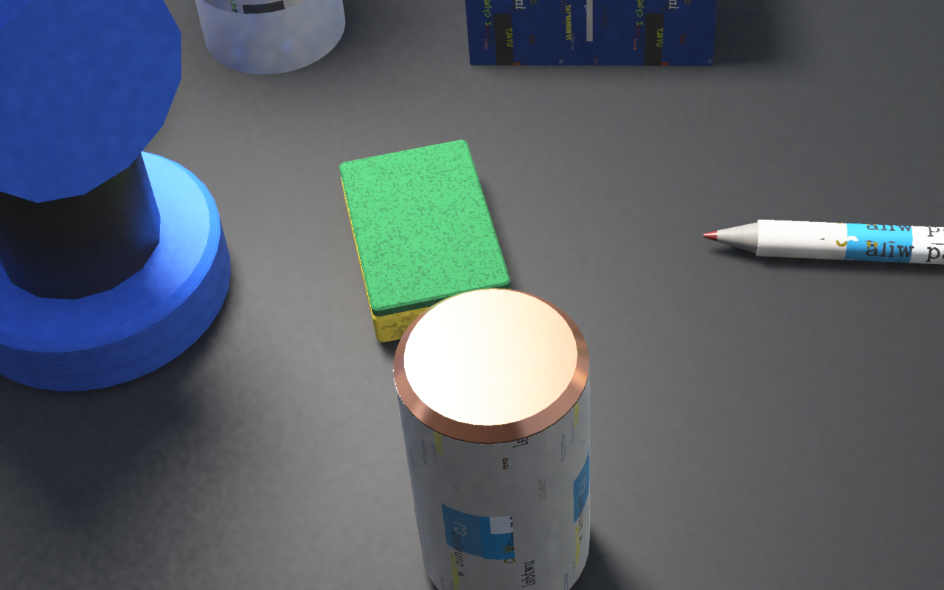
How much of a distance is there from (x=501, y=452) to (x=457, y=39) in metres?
0.362

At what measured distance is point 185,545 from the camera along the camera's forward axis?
0.615 metres

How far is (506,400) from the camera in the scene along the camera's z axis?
50.1 centimetres

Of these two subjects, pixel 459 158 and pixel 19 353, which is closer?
pixel 19 353

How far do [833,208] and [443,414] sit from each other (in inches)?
11.46

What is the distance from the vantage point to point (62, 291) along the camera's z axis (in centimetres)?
65.5

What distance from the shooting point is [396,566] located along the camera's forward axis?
0.604 meters

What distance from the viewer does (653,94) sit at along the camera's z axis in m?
0.773

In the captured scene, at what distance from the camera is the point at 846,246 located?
26.87 inches

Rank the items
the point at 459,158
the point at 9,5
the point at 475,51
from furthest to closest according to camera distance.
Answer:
the point at 475,51 → the point at 459,158 → the point at 9,5

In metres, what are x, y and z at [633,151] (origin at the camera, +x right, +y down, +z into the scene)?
(0.078, -0.070, 0.748)

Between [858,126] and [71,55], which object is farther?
[858,126]

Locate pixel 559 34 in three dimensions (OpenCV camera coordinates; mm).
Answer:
(44, -132, 776)

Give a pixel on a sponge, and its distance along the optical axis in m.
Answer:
(420,231), 0.687 m

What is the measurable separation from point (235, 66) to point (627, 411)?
0.297 meters

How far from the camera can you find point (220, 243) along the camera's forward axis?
684 millimetres

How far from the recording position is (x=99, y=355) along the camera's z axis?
64.9 cm

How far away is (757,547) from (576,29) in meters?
0.295
